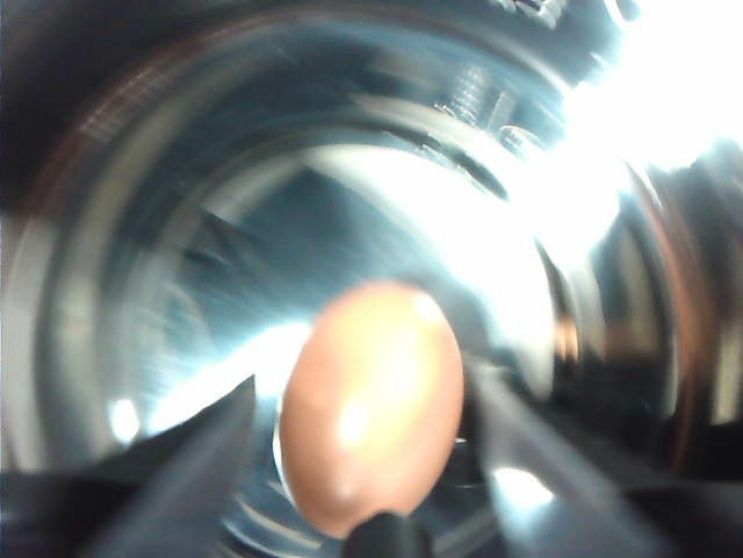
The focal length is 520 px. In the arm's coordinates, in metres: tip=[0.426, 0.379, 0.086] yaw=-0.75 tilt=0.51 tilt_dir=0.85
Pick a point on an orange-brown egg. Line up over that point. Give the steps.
Orange-brown egg: pixel (372, 407)
Going straight down, the gripper lands at: (380, 378)
Gap right in the image ≈ -0.002 m
Gap up in the image ≈ -0.007 m
Image right, in the arm's axes = (cos(yaw), sin(yaw)) = (cos(-0.75), sin(-0.75)) = (0.732, -0.682)
Image up, in the arm's axes = (-sin(yaw), cos(yaw)) = (0.682, 0.732)
Move = gap right · image right + gap up · image up = -0.002 · (0.732, -0.682) + (-0.007) · (0.682, 0.732) = (-0.006, -0.004) m
New position = tip + move = (0.426, 0.379) + (-0.006, -0.004) = (0.420, 0.375) m
Length of the move = √((-0.006)² + (-0.004)²) = 0.007 m
Lined up before the move (within 0.02 m)? 0.007 < 0.02, so yes
